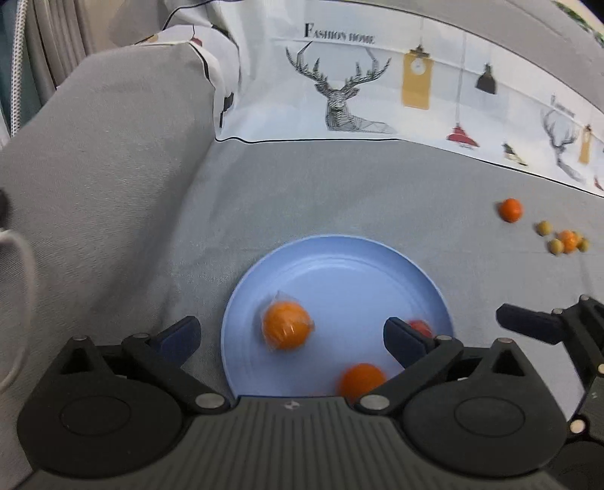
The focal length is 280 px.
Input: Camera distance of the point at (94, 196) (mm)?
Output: 139
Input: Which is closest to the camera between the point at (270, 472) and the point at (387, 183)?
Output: point at (270, 472)
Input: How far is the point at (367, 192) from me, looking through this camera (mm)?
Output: 345
